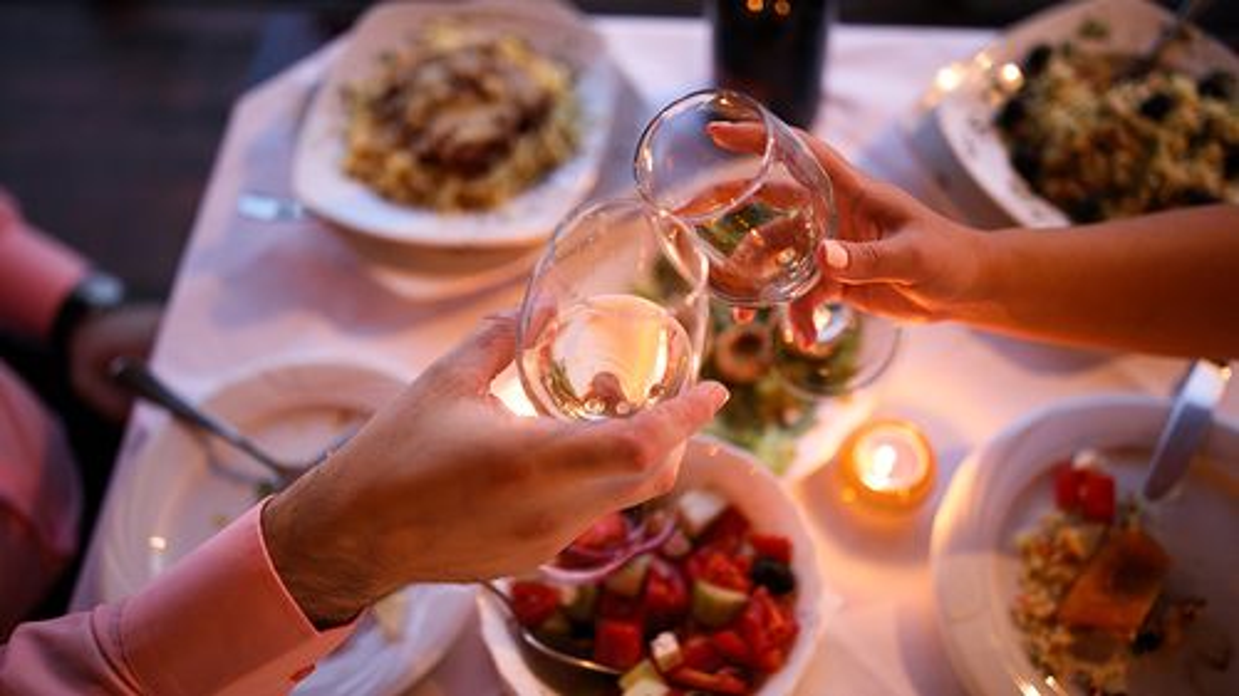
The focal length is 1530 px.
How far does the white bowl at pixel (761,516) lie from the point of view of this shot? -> 37 inches.
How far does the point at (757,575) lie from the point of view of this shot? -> 36 inches.
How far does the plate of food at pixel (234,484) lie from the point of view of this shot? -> 40 inches.
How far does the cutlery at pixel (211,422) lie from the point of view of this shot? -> 40 inches.
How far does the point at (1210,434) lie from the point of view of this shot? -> 38 inches.
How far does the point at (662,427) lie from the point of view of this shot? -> 29 inches.
